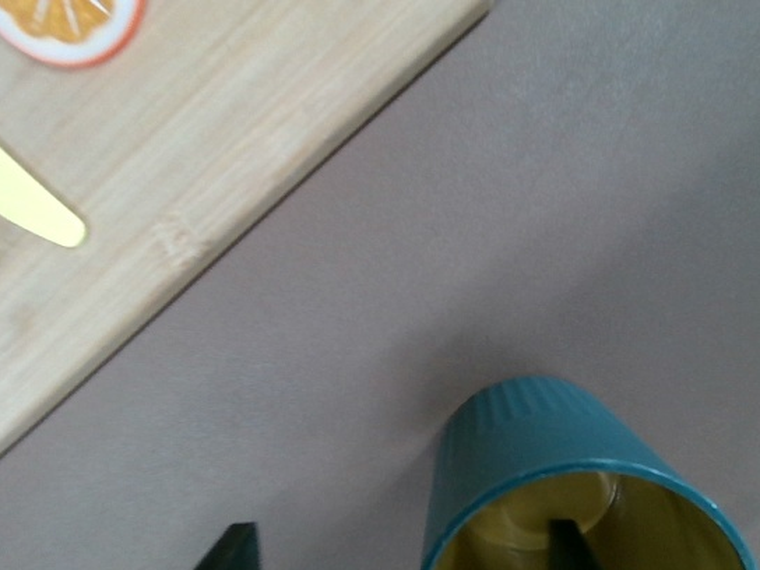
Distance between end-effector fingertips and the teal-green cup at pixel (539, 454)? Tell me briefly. Estimated at 2.2 inches.
